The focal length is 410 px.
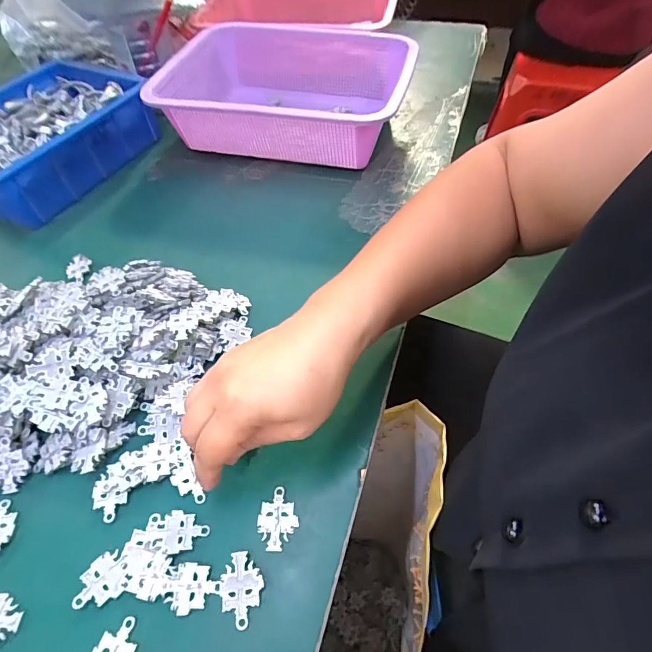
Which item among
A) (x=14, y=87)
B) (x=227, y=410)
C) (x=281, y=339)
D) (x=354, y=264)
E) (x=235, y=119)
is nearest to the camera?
(x=227, y=410)

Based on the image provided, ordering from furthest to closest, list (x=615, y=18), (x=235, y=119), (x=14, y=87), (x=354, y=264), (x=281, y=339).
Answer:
(x=615, y=18), (x=14, y=87), (x=235, y=119), (x=354, y=264), (x=281, y=339)

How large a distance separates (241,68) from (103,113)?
21.5 centimetres

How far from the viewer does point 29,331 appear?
1.053 ft

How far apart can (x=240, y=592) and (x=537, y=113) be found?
146.1 centimetres

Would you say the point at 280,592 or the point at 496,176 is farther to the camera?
the point at 496,176

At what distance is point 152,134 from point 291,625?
0.562 m

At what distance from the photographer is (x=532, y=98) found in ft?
4.028

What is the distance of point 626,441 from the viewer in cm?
15.3

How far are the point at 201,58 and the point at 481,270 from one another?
46.6cm

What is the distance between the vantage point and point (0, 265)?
44.1cm

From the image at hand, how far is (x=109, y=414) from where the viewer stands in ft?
1.001

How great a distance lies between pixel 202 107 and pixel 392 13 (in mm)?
535

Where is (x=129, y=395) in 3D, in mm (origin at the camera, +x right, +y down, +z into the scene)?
(-148, 52, 309)

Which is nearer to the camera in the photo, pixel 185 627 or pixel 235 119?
pixel 185 627

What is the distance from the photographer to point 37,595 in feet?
0.826

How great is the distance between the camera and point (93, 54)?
0.563m

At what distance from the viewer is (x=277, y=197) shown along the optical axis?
0.466 meters

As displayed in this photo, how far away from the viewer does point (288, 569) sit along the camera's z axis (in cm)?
25.4

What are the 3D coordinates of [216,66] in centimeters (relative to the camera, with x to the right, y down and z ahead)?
(-14.8, -35.2, 55.8)

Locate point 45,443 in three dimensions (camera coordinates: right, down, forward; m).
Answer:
(-0.205, 0.086, 0.300)

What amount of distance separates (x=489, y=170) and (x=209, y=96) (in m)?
0.449

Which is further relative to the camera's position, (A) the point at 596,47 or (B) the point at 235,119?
(A) the point at 596,47
